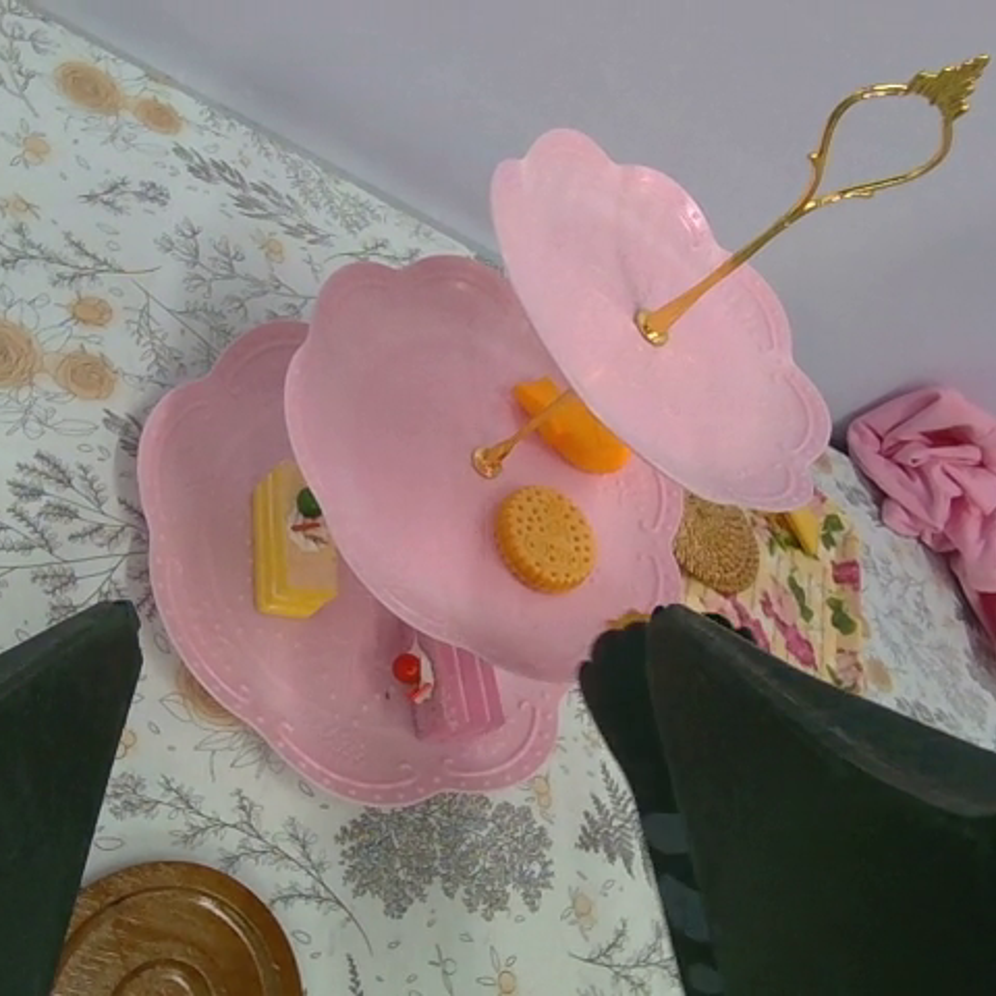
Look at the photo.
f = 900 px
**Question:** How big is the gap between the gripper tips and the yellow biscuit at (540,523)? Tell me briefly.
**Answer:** Measured at the fingertips, my distance to the yellow biscuit at (540,523) is 23.4 centimeters.

